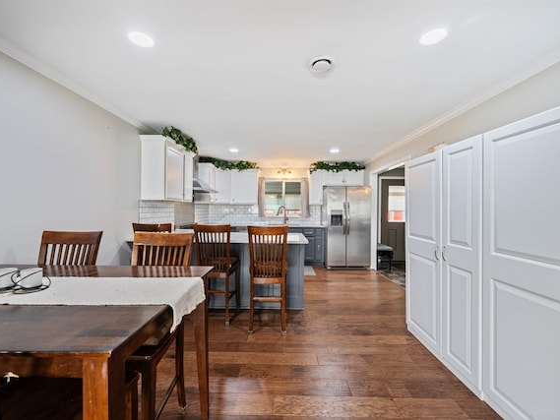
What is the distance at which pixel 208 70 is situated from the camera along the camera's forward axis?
6.48 feet

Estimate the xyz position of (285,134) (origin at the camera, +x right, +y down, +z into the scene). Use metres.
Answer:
(0.08, -1.09, 3.67)

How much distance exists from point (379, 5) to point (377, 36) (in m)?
0.26

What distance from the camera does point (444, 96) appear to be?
2.43 metres

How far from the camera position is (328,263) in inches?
218

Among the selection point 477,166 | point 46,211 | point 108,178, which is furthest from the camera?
point 108,178

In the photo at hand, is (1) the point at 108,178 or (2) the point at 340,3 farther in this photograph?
(1) the point at 108,178

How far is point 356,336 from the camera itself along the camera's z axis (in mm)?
2552

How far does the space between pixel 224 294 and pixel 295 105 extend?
7.08ft

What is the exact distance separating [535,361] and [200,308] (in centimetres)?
180

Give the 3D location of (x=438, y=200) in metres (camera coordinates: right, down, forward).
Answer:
(1.30, -0.08, 2.10)

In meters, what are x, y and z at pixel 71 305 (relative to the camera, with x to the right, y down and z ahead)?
(-0.84, 0.38, 1.01)

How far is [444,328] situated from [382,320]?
96 cm

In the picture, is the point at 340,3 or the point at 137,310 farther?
the point at 340,3

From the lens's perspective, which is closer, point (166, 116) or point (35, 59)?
point (35, 59)

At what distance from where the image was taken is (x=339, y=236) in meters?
5.53

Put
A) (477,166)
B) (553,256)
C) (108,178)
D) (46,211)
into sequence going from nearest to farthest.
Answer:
(553,256) < (477,166) < (46,211) < (108,178)

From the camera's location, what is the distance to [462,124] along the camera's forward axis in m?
2.68

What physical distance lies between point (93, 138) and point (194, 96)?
1.13 metres

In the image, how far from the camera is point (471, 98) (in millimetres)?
2427

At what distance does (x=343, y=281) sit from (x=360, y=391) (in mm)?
2818

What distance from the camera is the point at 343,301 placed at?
3545 millimetres

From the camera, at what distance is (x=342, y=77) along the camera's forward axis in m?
2.06
